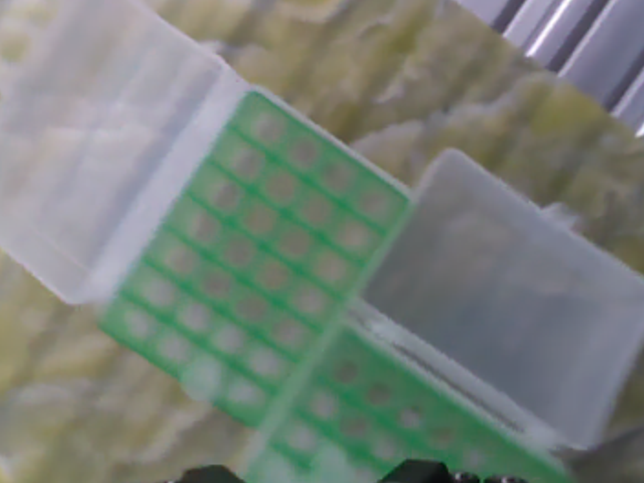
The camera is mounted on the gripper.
(1) If you stretched a string from the spot at (143,97) straight to the spot at (225,174), how long would it be, in millimeters? No need to be exact.
Solution: 152
(2) If you stretched a string from the spot at (13,156) straight to the spot at (200,68), how long would it be, in millimeters? No need to be exact.
Solution: 118
(3) If you stretched a string from the spot at (445,229) straight to the spot at (633,295), how long would it be, in millimeters? No need to be exact.
Solution: 119
(4) what is distance of the spot at (143,97) to the camera
In millimeters, please. No need to be exact.
Solution: 474
